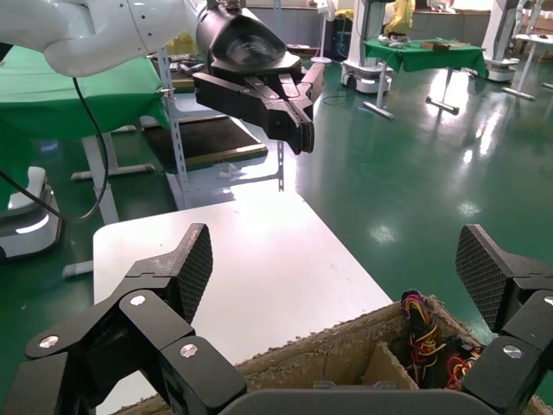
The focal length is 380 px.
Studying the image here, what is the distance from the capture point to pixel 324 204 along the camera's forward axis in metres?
2.215

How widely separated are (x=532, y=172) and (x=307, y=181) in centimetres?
159.5

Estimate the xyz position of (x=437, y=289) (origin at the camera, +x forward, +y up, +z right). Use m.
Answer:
(1.622, -0.365, 0.721)

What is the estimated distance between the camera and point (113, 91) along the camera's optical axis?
132.3cm

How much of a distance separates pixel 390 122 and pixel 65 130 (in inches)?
107.08

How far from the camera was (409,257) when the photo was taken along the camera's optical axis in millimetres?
1802

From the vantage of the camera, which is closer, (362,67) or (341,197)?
(341,197)

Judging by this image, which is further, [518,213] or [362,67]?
[362,67]

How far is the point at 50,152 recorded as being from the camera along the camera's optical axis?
2719 mm

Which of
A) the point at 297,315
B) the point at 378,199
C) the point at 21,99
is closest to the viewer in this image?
the point at 297,315

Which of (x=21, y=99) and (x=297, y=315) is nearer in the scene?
(x=297, y=315)

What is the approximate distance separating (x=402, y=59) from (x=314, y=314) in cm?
322.6

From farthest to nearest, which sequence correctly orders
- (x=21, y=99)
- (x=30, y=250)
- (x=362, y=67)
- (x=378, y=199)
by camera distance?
(x=362, y=67) → (x=378, y=199) → (x=30, y=250) → (x=21, y=99)

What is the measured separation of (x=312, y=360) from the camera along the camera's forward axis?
40.0cm

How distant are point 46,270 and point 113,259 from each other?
3.312 feet

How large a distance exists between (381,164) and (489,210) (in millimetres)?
795

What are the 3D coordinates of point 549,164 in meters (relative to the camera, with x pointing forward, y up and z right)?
(2.575, 0.314, 1.997)

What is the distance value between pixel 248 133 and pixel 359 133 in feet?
4.537

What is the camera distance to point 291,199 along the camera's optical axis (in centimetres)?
114.2

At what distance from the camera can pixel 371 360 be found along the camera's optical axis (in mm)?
424

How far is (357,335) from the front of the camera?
1.357ft

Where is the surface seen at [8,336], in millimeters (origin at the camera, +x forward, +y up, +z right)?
(1415, -461, -951)

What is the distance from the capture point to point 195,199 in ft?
5.798
